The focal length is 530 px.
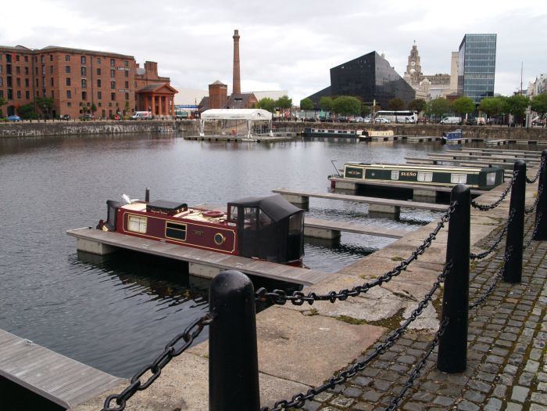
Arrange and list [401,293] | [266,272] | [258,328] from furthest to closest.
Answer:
1. [266,272]
2. [401,293]
3. [258,328]

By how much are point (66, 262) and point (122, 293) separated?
4.41 metres

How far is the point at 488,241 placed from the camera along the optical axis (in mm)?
13445

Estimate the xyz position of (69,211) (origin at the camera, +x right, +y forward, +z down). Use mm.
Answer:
(-11597, 30375, 356)

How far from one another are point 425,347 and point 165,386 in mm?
3353

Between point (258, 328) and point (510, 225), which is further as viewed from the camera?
point (510, 225)

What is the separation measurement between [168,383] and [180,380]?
143 millimetres

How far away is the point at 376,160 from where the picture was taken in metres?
65.0

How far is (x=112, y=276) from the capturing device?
1964cm

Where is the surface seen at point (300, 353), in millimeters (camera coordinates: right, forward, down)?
(338, 6684, 1851)

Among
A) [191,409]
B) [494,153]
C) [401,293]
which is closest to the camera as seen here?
[191,409]

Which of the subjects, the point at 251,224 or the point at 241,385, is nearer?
the point at 241,385

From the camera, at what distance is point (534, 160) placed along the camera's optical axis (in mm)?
50469

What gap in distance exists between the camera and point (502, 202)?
21156mm

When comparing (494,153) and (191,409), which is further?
(494,153)

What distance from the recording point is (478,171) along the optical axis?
35406 mm

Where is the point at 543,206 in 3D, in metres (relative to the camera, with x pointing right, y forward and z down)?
(6.07, 11.99, 0.02)

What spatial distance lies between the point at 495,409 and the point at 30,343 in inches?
346

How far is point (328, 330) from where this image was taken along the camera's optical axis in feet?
24.4

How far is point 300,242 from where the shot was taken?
17.8 meters

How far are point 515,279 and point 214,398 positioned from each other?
25.8 feet

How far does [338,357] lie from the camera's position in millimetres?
6559

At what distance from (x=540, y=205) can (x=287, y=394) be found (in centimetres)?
890
